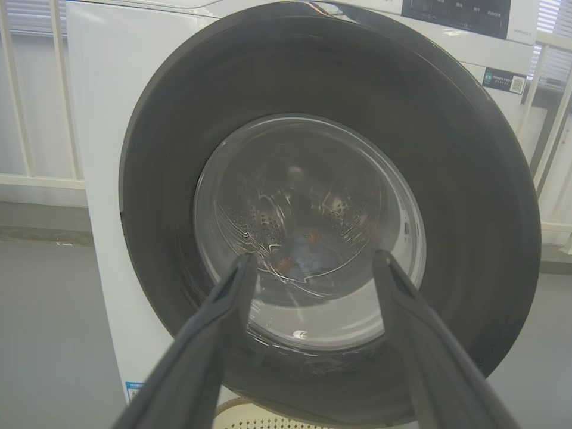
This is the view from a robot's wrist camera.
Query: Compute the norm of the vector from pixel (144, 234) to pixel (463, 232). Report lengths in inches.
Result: around 14.6 inches
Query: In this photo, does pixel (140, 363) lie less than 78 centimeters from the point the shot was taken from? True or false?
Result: true
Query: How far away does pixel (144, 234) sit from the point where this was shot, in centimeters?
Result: around 39.3 centimeters
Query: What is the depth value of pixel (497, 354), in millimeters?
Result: around 259 millimeters
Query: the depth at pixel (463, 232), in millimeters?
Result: around 242 millimeters
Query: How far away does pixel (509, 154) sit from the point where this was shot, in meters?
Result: around 0.202 meters
